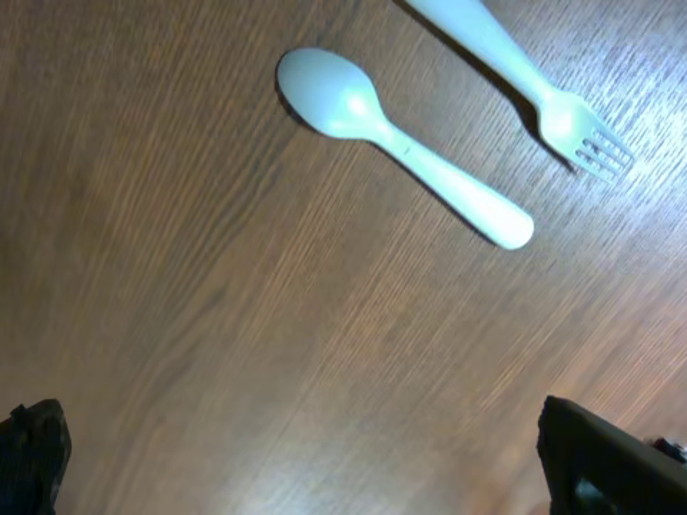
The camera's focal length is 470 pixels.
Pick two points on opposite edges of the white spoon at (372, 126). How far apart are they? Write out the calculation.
True size ≈ 15.9 cm
Edge pixels: (284, 56), (521, 245)
Apparent size = √((521 − 284)² + (245 − 56)²) = 303 px
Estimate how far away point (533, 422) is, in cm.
30.8
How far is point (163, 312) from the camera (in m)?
0.265
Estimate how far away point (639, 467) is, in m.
0.068
